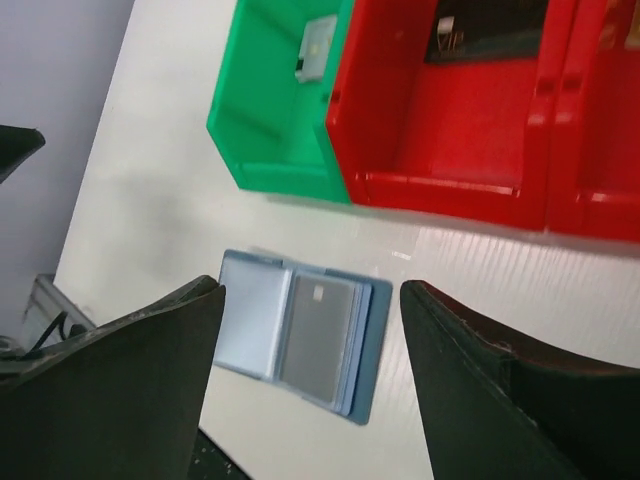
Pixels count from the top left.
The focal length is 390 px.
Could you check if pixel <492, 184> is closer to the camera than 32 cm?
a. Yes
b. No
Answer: a
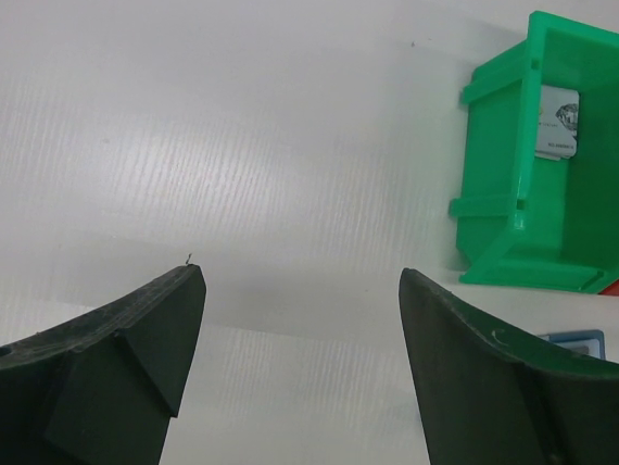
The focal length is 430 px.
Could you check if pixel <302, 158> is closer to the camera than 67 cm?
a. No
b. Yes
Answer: b
